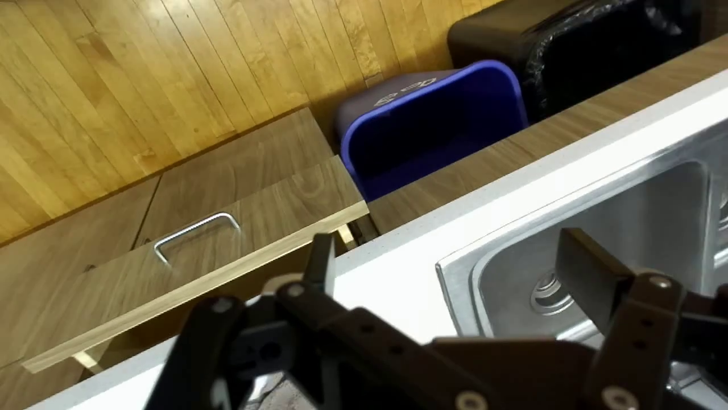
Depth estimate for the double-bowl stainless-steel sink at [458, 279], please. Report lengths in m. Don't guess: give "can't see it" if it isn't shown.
0.546 m
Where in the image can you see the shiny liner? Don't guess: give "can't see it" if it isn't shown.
[536, 67]
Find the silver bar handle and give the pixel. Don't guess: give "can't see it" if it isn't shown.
[194, 226]
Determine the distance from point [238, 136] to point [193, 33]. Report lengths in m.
0.293 m
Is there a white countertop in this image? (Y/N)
Y
